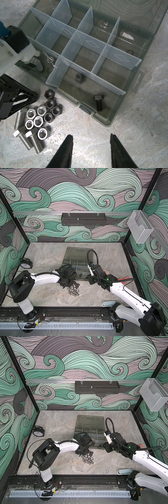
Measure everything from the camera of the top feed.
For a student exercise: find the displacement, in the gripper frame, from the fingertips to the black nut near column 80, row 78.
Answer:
left 0.8 in, then up 0.1 in, then forward 5.3 in
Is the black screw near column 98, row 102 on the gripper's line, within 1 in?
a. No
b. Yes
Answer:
a
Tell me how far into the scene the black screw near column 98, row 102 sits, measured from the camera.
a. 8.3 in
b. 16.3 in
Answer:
a
